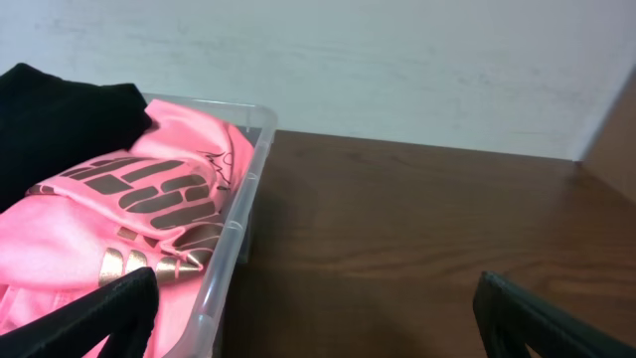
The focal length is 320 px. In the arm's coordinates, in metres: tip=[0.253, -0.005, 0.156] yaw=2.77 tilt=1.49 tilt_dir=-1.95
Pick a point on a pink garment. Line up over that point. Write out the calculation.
Pink garment: at (124, 217)
Spot straight below the gripper: below the image
Error right in the image ~ -0.094 m
Error up in the image ~ 0.063 m
Image right, in the arm's axes = (cos(yaw), sin(yaw)) = (cos(2.77), sin(2.77)) = (-0.932, 0.363)
Image up, in the arm's axes = (-sin(yaw), cos(yaw)) = (-0.363, -0.932)
Move = error right * image right + error up * image up = -0.094 * (-0.932, 0.363) + 0.063 * (-0.363, -0.932) = (0.065, -0.093) m
Goal = tip + move = (0.253, -0.005) + (0.065, -0.093) = (0.318, -0.098) m
Distance to move = sqrt(0.065**2 + (-0.093)**2) = 0.113 m
Lined up to begin with (within 0.02 m)? 0.113 >= 0.02, so no
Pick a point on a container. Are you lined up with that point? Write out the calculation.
Container: at (252, 118)
Spot straight below the gripper: below the image
Error right in the image ~ -0.064 m
Error up in the image ~ 0.251 m
Image right, in the arm's axes = (cos(yaw), sin(yaw)) = (cos(2.77), sin(2.77)) = (-0.932, 0.363)
Image up, in the arm's axes = (-sin(yaw), cos(yaw)) = (-0.363, -0.932)
Move = error right * image right + error up * image up = -0.064 * (-0.932, 0.363) + 0.251 * (-0.363, -0.932) = (-0.031, -0.257) m
Goal = tip + move = (0.253, -0.005) + (-0.031, -0.257) = (0.222, -0.262) m
Distance to move = sqrt((-0.031)**2 + (-0.257)**2) = 0.259 m
Lined up (within 0.02 m)? 0.259 >= 0.02, so no
